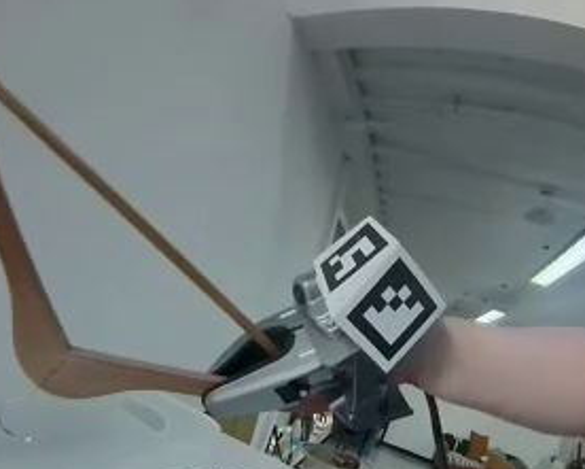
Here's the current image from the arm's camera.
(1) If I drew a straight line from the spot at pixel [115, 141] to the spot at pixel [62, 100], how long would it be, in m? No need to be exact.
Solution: 0.15 m.
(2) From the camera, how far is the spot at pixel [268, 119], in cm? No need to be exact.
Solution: 136 cm.
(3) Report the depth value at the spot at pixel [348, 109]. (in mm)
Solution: 2045 mm.
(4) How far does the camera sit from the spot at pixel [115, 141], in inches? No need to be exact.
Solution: 26 in.
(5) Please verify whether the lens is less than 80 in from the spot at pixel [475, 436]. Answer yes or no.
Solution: No.
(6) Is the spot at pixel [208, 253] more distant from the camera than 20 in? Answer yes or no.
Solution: Yes.
